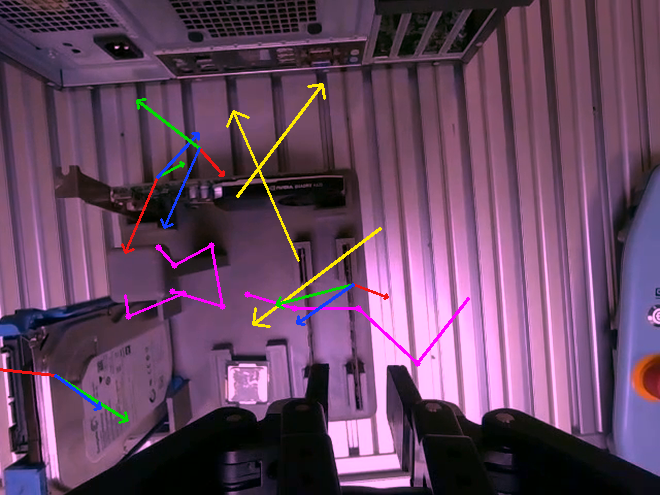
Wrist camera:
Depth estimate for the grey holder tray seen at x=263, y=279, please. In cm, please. 34.7 centimetres.
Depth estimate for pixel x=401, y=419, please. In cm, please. 12.6 centimetres.
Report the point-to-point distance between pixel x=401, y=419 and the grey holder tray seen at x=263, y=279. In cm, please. 23.6 centimetres.
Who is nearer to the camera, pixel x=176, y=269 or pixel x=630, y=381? Pixel x=176, y=269.
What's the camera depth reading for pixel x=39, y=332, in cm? 20.5 centimetres.
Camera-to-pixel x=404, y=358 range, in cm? 35.8 centimetres.
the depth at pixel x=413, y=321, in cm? 35.7 centimetres.
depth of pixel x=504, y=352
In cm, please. 36.0 centimetres.
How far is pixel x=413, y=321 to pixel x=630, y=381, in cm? 17.8 centimetres.
